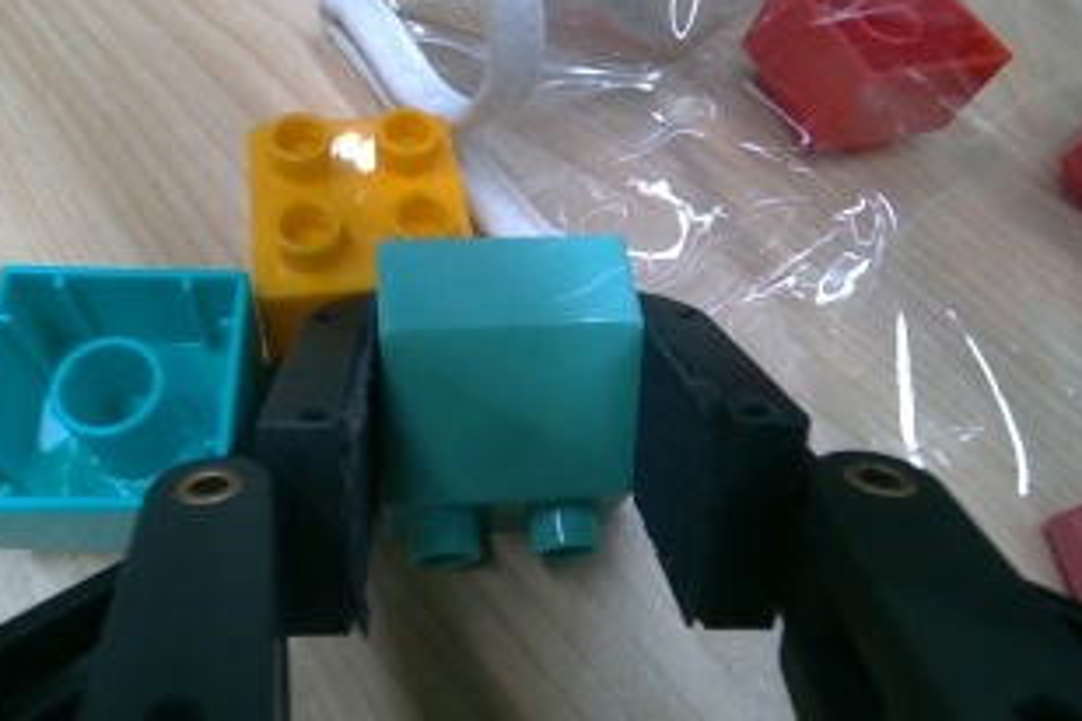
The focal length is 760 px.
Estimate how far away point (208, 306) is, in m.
0.102
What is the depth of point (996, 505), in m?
0.116
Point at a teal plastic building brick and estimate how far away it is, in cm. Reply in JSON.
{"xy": [110, 386], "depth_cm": 9.8}
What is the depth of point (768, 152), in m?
0.150
